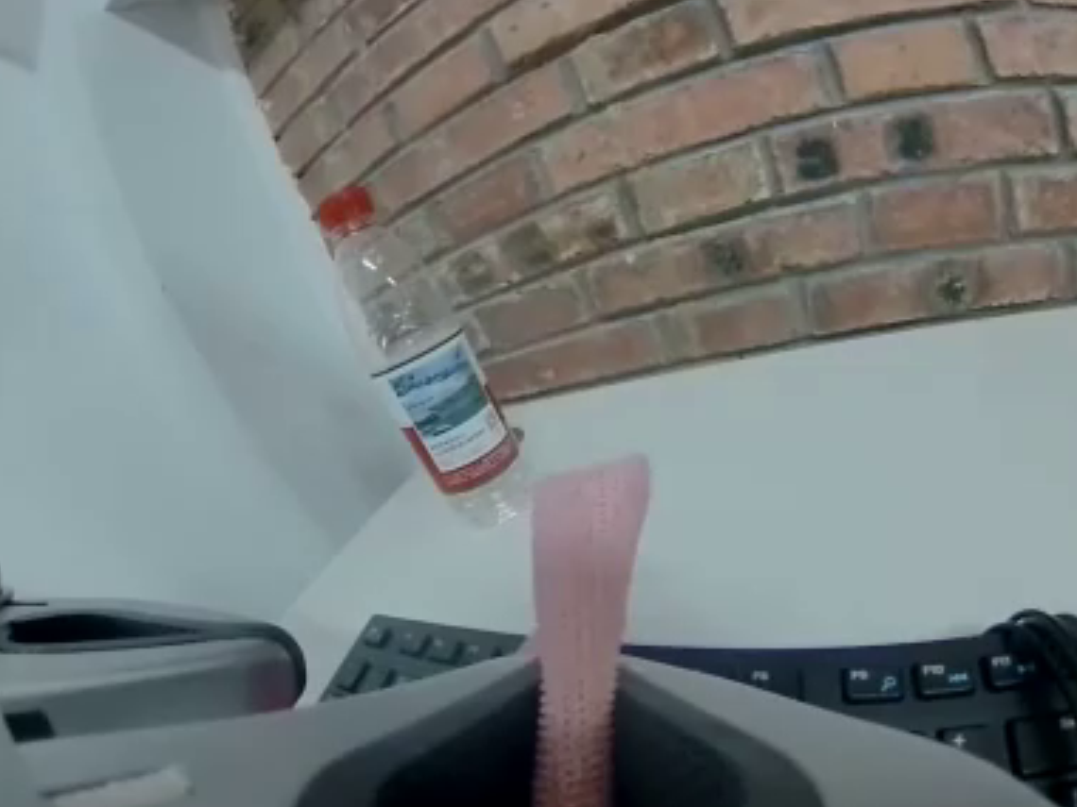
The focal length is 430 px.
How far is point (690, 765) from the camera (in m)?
0.061
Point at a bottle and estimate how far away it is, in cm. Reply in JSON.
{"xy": [403, 321], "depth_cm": 22.6}
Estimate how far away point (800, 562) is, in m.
0.174
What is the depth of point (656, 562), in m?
0.210
